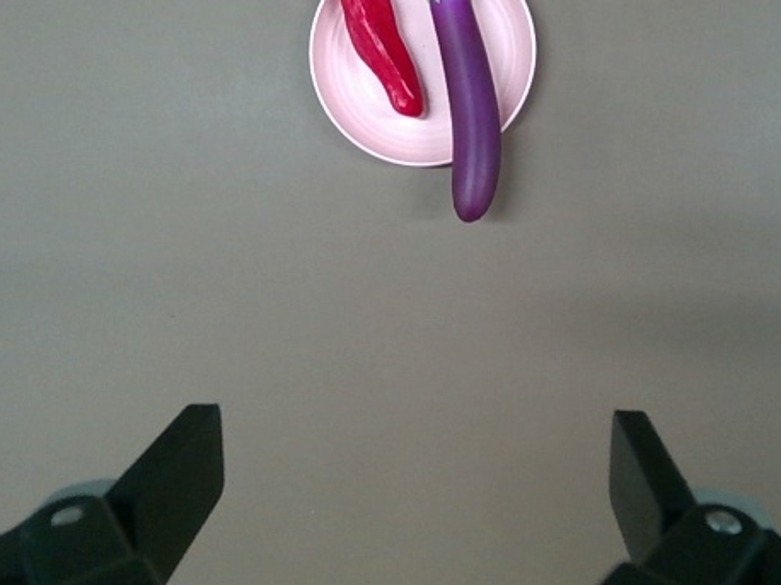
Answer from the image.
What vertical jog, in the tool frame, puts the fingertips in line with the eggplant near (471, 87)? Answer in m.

The gripper should go 0.118 m up.

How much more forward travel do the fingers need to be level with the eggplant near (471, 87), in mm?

Approximately 383 mm.

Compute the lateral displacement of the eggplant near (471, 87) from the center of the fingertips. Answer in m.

Approximately 0.020 m to the right.

